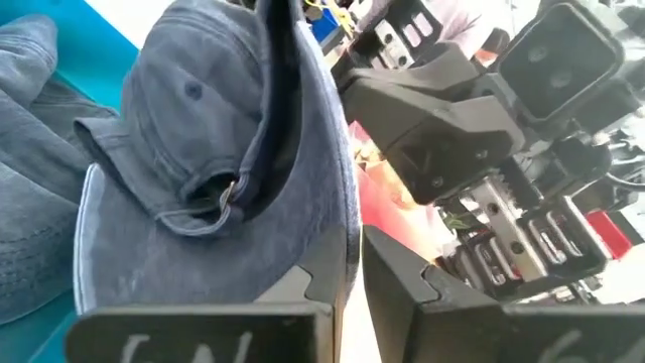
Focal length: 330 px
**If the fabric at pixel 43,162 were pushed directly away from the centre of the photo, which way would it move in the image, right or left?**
left

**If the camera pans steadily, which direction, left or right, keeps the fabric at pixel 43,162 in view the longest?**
left

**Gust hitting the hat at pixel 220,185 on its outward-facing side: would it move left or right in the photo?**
right

